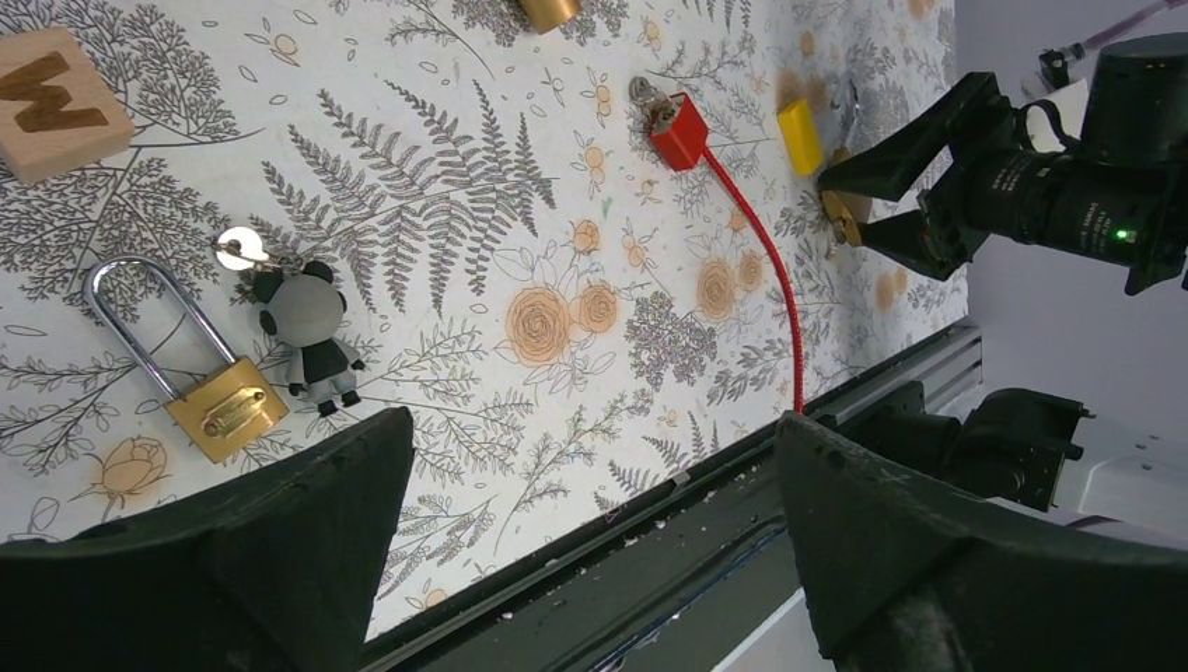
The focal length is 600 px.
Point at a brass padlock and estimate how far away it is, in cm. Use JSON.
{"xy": [233, 406], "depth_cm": 20.7}
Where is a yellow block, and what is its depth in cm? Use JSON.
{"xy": [793, 118], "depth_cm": 44.0}
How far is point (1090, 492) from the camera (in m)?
0.42
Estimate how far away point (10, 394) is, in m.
0.18
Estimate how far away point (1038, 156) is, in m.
0.38
